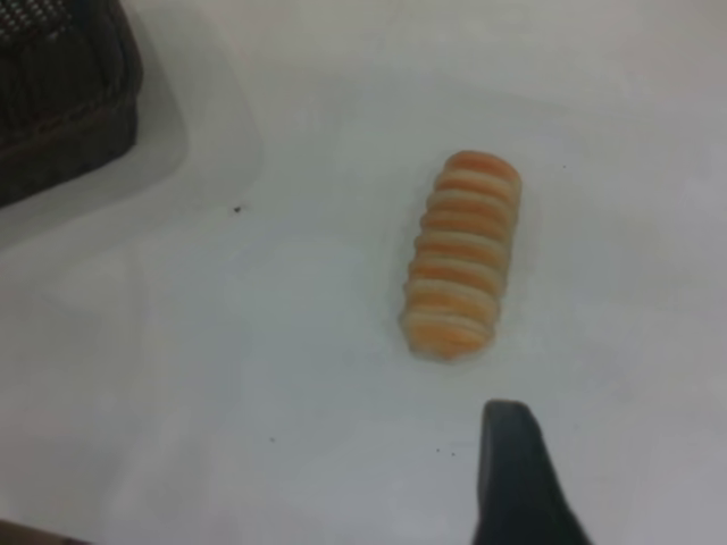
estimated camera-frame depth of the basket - 21.9 inches
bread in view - yes
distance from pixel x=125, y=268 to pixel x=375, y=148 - 8.2 inches
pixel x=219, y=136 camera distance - 21.6 inches
